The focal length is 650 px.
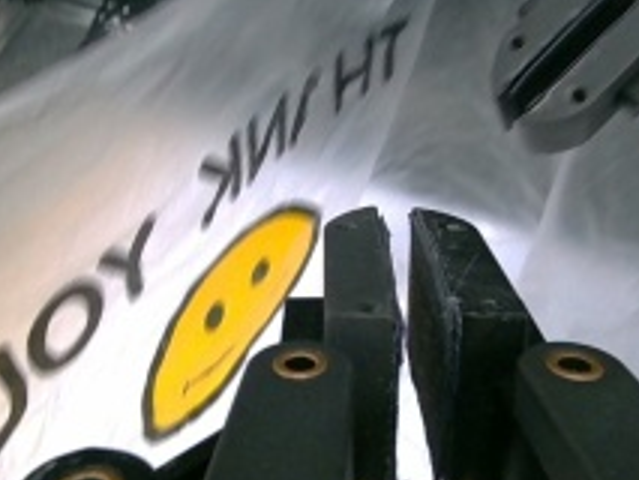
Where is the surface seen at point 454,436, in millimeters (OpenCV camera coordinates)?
(17, 25, 81)

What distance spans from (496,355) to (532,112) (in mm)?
65

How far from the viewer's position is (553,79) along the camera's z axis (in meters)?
0.136

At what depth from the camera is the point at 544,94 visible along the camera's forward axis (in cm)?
13.3

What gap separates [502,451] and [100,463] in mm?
48

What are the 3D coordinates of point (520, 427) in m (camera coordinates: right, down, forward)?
(0.023, 0.022, 0.074)

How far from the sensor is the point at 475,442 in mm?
81

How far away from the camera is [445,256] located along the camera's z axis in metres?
0.093

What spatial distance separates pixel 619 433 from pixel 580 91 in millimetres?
81

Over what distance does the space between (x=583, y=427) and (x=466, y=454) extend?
0.023m

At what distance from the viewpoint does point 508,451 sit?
7.7 cm

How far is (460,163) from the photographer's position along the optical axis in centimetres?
43.4

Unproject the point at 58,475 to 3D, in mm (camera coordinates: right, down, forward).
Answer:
(-24, 22, 59)

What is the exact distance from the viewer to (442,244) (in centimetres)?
9.7

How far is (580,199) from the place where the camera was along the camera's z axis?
1.413 feet

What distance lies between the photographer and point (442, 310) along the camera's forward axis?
83 millimetres
